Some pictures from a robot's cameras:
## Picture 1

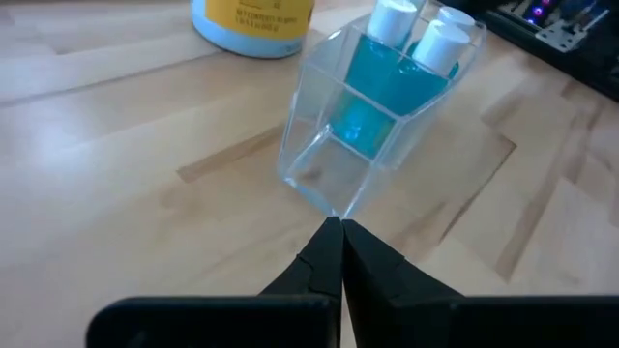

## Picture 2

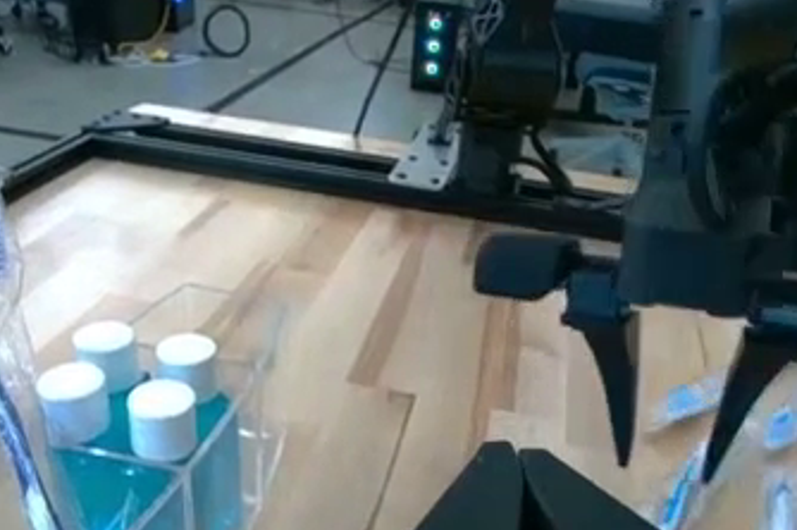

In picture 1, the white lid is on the right.
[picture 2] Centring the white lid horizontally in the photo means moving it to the right.
